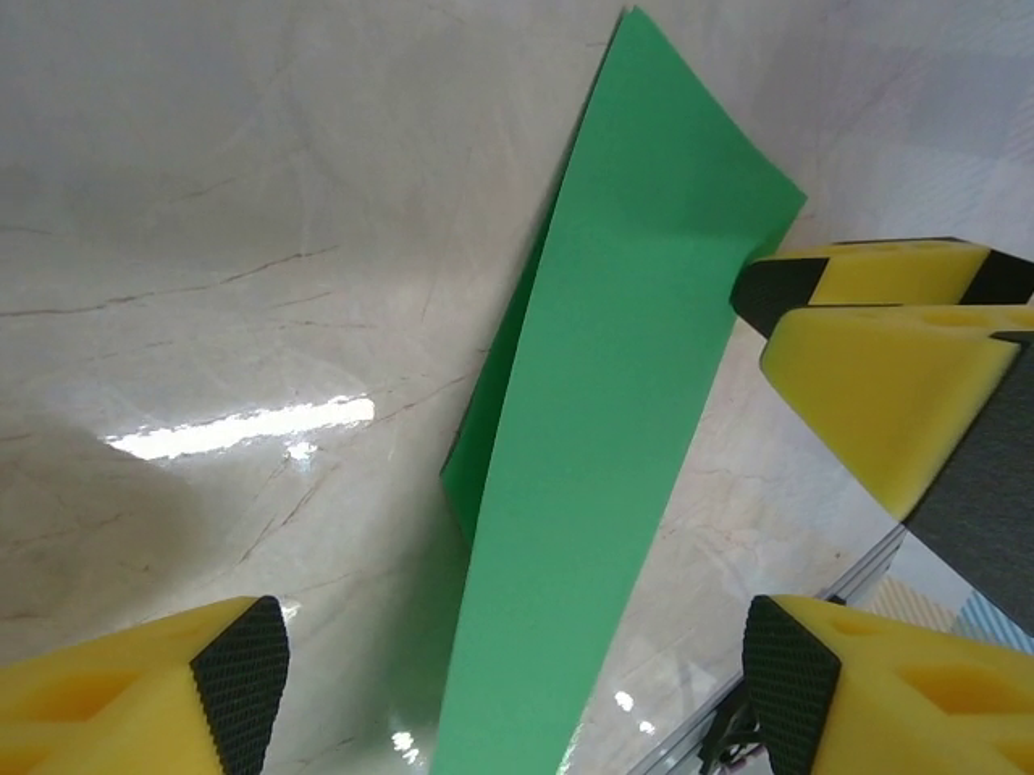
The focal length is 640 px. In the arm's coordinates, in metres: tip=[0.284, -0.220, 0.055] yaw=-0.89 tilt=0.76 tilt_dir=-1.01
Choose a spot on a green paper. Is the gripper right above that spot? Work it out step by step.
Green paper: at (669, 197)
Where the gripper would land: (367, 503)
Gap right in the image ~ 0.082 m
Gap up in the image ~ 0.042 m
Image right, in the arm's axes = (cos(yaw), sin(yaw)) = (cos(-0.89), sin(-0.89)) = (0.629, -0.777)
Image up, in the arm's axes = (-sin(yaw), cos(yaw)) = (0.777, 0.629)
Move = gap right * image right + gap up * image up = 0.082 * (0.629, -0.777) + 0.042 * (0.777, 0.629) = (0.084, -0.037) m
Target = tip + move = (0.284, -0.220) + (0.084, -0.037) = (0.368, -0.257) m
Length of the move = sqrt(0.084**2 + (-0.037)**2) = 0.092 m
Lined up (within 0.02 m)? 0.092 >= 0.02, so no
